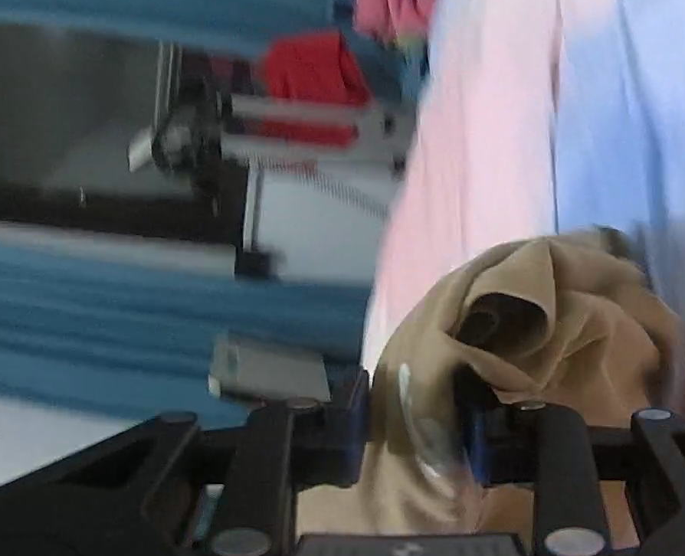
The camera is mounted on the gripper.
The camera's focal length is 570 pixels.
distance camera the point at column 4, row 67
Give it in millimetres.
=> 1657 millimetres
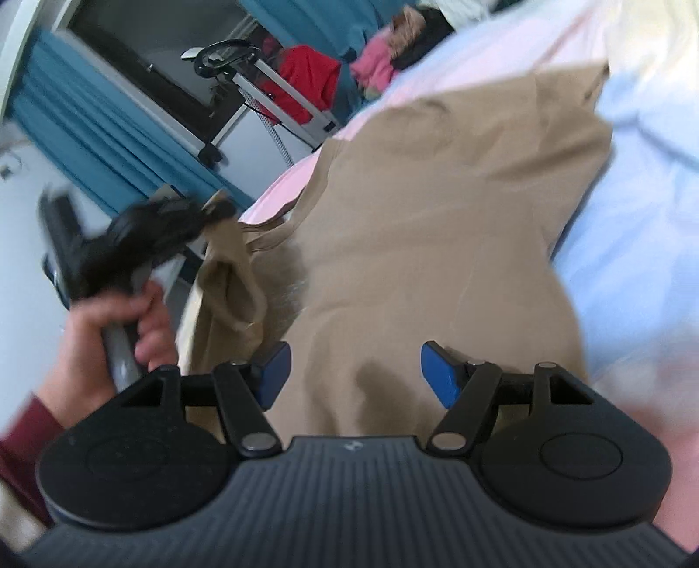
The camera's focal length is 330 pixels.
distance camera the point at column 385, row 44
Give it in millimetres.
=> 1035 millimetres
